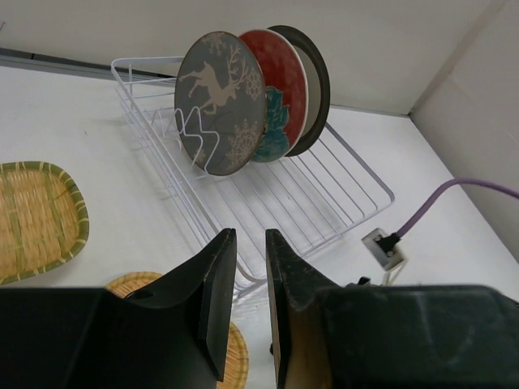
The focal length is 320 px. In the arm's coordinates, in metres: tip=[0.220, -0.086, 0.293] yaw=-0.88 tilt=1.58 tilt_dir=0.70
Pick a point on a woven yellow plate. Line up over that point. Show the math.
Woven yellow plate: at (44, 215)
Where the gripper would land: (175, 365)
Gap right in the image ≈ -0.195 m
Gap up in the image ≈ 0.158 m
Image right, in the arm's axes = (cos(yaw), sin(yaw)) = (cos(-0.88), sin(-0.88)) = (0.637, -0.771)
Image up, in the arm's axes = (-sin(yaw), cos(yaw)) = (0.771, 0.637)
Move = gap right × image right + gap up × image up = -0.195 × (0.637, -0.771) + 0.158 × (0.771, 0.637) = (-0.002, 0.251) m
Target = tip + move = (0.220, -0.086) + (-0.002, 0.251) = (0.218, 0.165) m
Length of the move = √((-0.002)² + 0.251²) = 0.251 m
Lined up before moving (within 0.02 m)? 0.251 ≥ 0.02, so no
